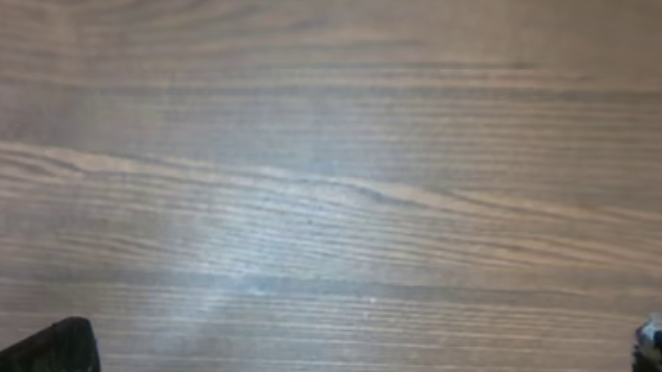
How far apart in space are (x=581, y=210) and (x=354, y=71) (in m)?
0.22

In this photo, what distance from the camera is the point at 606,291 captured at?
1.442 feet

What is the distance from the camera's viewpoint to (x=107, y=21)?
36.9 centimetres

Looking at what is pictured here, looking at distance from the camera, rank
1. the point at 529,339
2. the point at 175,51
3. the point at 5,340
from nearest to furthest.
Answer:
the point at 5,340, the point at 175,51, the point at 529,339

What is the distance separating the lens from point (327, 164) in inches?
15.48

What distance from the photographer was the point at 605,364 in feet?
1.41

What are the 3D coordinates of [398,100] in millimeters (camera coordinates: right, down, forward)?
(52, -66, 417)

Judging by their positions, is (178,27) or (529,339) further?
(529,339)

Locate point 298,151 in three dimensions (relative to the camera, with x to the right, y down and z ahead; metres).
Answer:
(-0.022, -0.025, 0.389)

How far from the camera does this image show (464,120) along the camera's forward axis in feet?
1.41

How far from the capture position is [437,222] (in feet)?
1.34

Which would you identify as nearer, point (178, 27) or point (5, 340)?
point (5, 340)

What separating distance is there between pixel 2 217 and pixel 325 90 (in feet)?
0.71

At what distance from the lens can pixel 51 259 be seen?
33.7cm

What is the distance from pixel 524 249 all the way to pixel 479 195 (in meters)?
0.06

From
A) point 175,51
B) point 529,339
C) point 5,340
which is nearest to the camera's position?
point 5,340

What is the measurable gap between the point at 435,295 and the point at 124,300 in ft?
0.68

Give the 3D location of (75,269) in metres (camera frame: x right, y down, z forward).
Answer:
(-0.151, 0.049, 0.340)

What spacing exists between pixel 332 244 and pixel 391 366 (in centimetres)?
9.3

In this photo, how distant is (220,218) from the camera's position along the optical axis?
1.204 ft

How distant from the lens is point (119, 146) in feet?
1.17

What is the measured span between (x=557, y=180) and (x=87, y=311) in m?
0.36

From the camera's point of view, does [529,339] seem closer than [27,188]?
No
